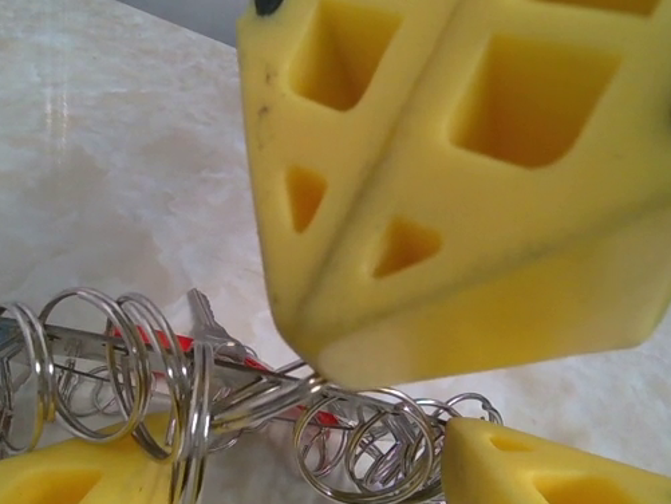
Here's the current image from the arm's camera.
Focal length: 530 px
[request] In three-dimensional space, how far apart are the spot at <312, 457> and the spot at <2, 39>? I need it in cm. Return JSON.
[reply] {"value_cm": 39.7}
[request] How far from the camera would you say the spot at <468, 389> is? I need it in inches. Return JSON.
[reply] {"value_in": 10.2}
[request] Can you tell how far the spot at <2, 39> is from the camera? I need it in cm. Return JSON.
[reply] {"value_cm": 39.2}
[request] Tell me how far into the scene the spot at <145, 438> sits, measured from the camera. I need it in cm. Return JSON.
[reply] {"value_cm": 7.7}
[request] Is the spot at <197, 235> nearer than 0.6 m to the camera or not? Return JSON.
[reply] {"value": true}
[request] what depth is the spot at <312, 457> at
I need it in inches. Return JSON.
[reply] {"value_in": 8.0}
